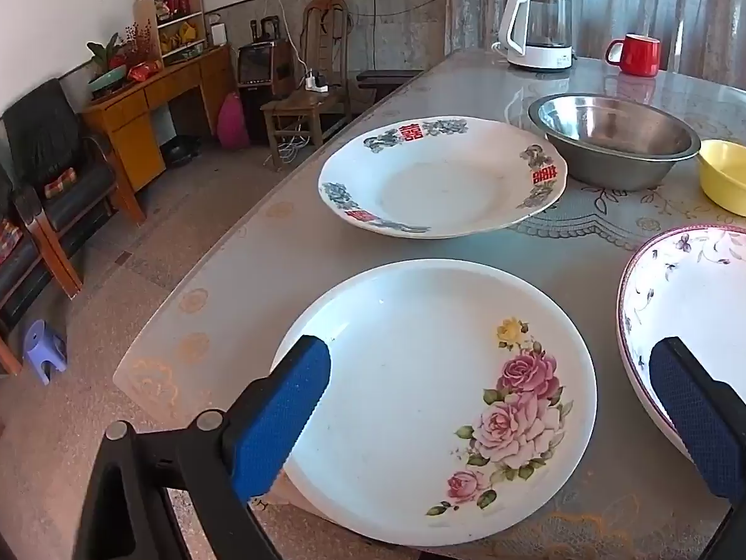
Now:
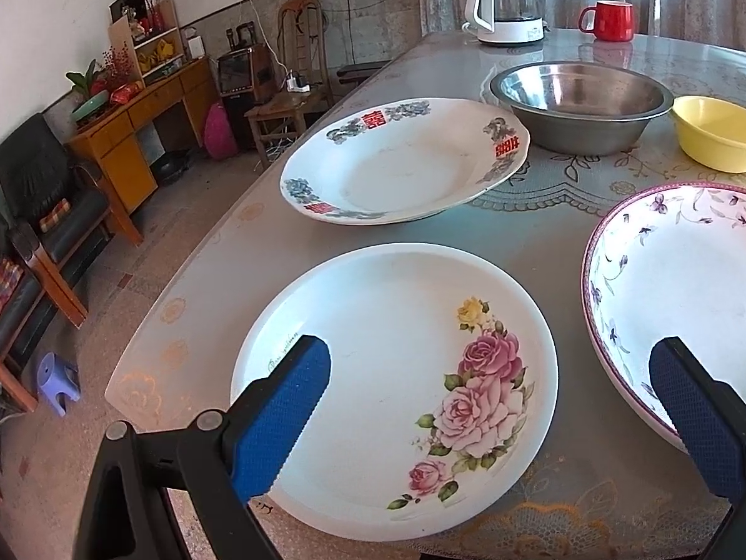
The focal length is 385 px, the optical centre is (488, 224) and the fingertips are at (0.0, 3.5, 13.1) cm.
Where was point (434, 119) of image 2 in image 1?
[471, 138]
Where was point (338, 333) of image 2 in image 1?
[376, 341]
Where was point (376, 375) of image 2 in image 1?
[414, 385]
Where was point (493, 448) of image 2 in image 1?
[530, 460]
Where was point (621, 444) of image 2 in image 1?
[644, 462]
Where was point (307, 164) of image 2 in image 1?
[344, 168]
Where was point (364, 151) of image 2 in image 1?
[400, 163]
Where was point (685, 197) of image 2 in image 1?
[708, 238]
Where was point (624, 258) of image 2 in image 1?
[651, 291]
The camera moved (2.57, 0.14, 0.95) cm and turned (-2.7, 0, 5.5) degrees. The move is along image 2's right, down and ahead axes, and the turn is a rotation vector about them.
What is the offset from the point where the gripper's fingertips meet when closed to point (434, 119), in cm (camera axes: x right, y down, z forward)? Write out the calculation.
In image 1: (471, 138)
Lens distortion: small
With the camera's turn undone = (471, 138) rotated by (2.7, 0, -5.5) degrees = (462, 121)
Parallax in x = 462 - 434 = 28 px
Pixels from centre = 462 - 488 = -26 px
Depth = (focal length * move right - pixels from centre * move ahead) / parallax = (385 * 2.57 - (-26) * 0.95) / 28 = (989.45 - (-24.7)) / 28 = 1014.15 / 28 = 36.2 cm
Right of the camera: about -5.2 cm
Down from the camera: about -10.3 cm
Offset = (right, down, depth) - fingertips = (-5.2, -10.3, 36.2) - (0.0, 3.5, 13.1) = (-5.2, -13.8, 23.1) cm
If I closed now, would that point be between the fingertips? no
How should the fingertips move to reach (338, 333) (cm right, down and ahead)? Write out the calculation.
In image 1: (376, 341)
Lens distortion: too large to triangulate
Estimated depth: about 18.7 cm
Right of the camera: about -8.0 cm
Down from the camera: about 5.7 cm
Offset = (right, down, depth) - fingertips = (-8.0, 5.7, 18.7) - (0.0, 3.5, 13.1) = (-8.0, 2.2, 5.6) cm
If I closed now, would that point be between the fingertips? no
